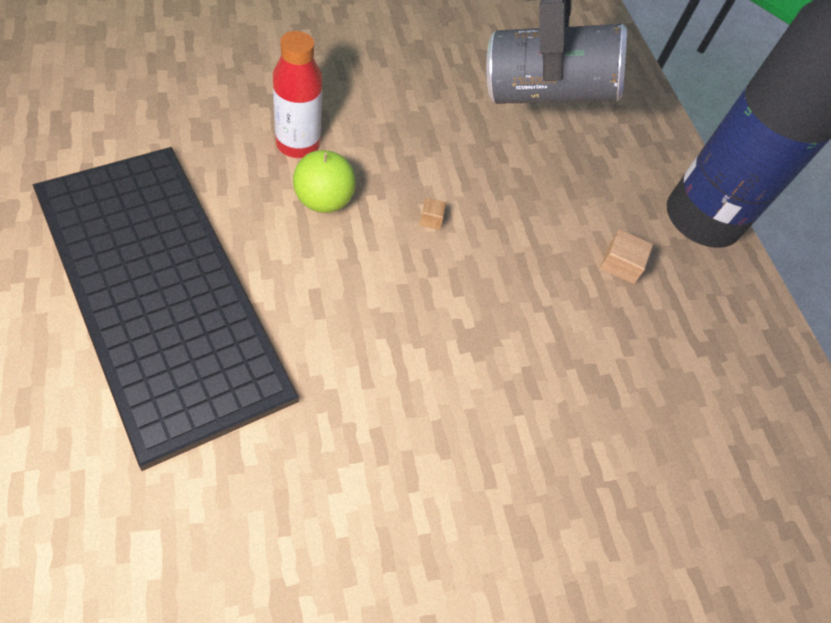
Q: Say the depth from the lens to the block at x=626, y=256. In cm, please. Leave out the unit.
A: 65.8
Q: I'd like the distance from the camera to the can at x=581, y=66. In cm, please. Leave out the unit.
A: 59.0
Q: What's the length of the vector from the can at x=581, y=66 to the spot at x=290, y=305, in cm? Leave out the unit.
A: 33.5
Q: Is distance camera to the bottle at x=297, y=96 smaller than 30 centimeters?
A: no
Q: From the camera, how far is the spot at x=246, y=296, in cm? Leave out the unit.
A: 58.9
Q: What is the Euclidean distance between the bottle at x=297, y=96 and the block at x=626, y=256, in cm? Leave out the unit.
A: 35.3
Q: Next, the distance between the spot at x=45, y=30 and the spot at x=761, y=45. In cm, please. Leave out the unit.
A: 251.3
